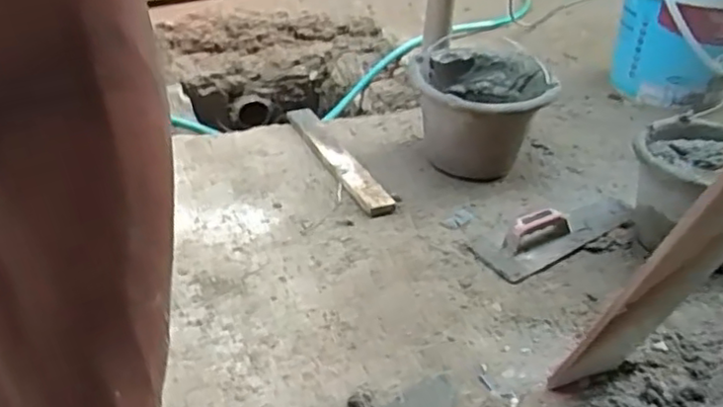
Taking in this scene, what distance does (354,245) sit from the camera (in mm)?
968

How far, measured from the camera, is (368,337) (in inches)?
31.60

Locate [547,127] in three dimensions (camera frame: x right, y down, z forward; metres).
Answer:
(0.390, -0.156, 1.376)

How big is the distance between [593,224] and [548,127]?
386 millimetres

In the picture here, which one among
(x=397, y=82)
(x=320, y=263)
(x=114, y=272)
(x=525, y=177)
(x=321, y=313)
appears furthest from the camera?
(x=397, y=82)

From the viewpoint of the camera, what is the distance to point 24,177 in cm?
20.7

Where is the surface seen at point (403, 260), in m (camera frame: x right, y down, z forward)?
(0.061, 0.083, 0.944)

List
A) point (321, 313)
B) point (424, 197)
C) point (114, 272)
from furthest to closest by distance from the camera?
point (424, 197) → point (321, 313) → point (114, 272)

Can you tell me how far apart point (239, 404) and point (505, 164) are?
0.621 m

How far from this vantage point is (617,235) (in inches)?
39.65

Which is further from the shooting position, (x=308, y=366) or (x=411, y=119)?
(x=411, y=119)

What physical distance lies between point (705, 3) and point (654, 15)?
0.134 metres

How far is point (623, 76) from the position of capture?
1.568m

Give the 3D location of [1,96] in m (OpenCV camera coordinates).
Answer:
(-0.106, -0.031, 0.198)

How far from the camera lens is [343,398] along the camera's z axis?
710mm

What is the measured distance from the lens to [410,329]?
31.87 inches

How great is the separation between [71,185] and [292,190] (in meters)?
0.909

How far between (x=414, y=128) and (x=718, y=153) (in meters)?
0.557

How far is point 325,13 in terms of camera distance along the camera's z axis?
2.051m

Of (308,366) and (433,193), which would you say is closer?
(308,366)

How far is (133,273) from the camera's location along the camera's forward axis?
223 millimetres

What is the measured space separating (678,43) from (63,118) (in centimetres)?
145.9

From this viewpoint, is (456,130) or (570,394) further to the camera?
(456,130)
